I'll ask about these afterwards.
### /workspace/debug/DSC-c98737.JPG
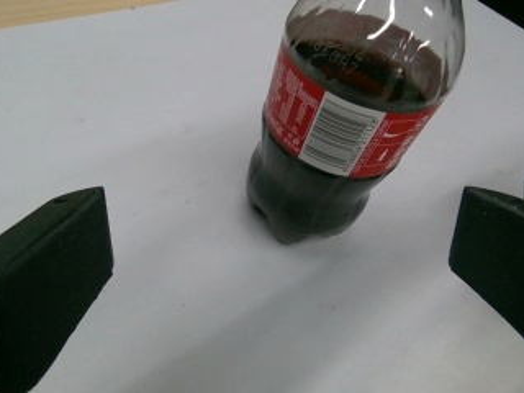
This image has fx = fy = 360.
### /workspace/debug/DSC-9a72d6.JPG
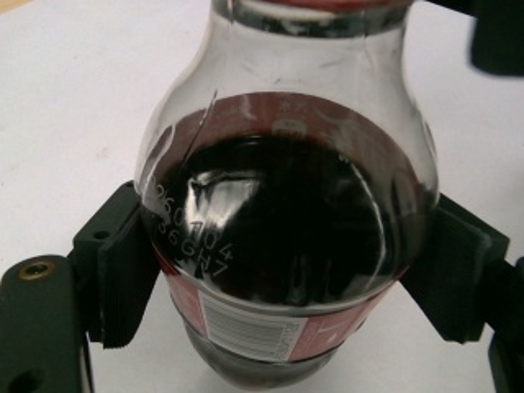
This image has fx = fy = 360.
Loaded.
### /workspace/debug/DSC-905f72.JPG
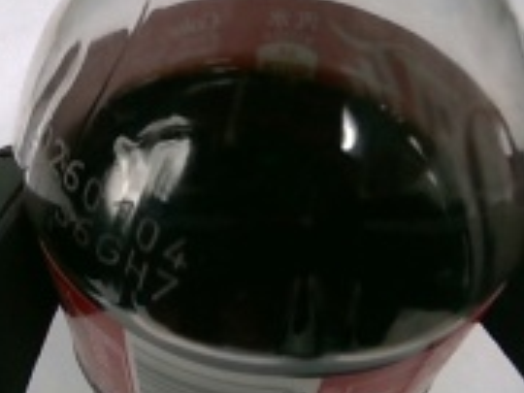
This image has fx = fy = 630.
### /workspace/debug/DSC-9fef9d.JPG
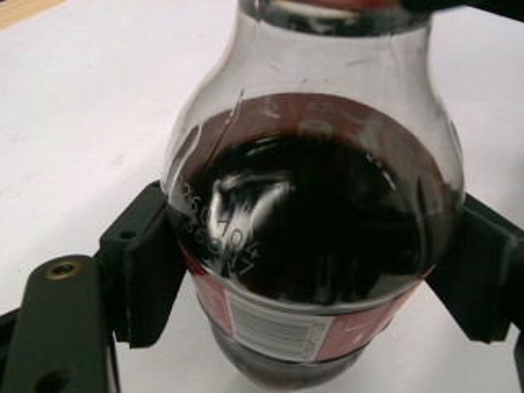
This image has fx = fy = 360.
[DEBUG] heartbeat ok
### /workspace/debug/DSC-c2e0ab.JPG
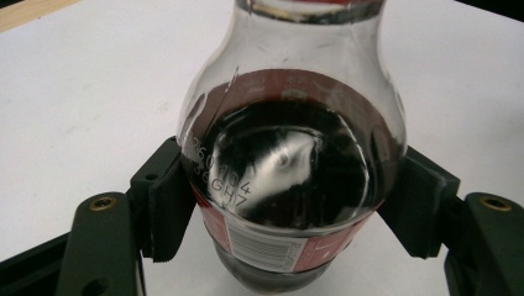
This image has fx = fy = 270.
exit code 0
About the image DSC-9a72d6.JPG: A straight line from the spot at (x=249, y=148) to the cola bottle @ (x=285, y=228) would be 1.7 cm long.
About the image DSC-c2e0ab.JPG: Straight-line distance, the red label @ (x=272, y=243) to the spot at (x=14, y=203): 21.2 cm.
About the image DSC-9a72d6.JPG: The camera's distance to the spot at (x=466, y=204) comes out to 24.5 cm.
